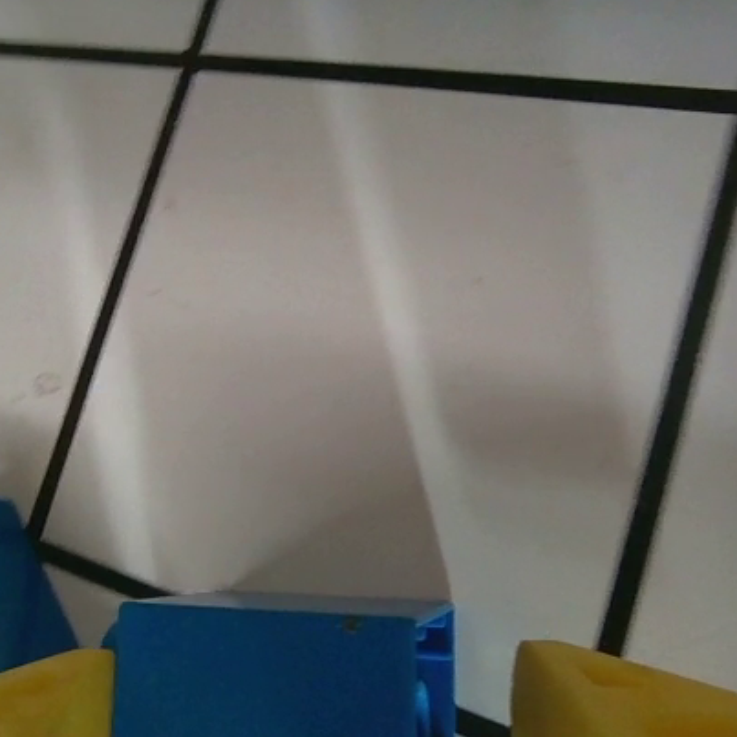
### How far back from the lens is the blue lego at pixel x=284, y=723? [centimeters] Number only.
8.2

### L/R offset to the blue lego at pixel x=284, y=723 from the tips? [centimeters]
0.4 left

